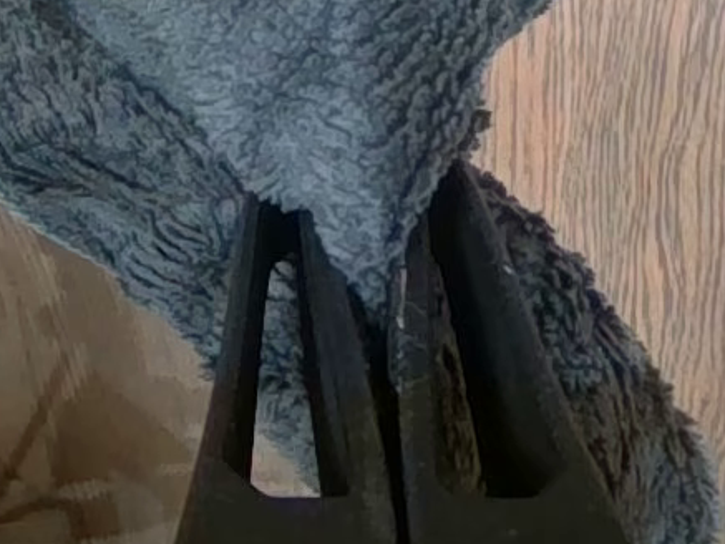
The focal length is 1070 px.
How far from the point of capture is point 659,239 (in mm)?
507

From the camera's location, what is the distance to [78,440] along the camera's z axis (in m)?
0.543

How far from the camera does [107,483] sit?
55.7 cm

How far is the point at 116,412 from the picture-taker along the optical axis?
535 millimetres

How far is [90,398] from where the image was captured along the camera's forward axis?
531 mm

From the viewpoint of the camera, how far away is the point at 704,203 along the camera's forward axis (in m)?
0.499

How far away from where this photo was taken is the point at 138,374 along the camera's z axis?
0.523m

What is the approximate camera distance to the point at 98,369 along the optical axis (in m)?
0.522
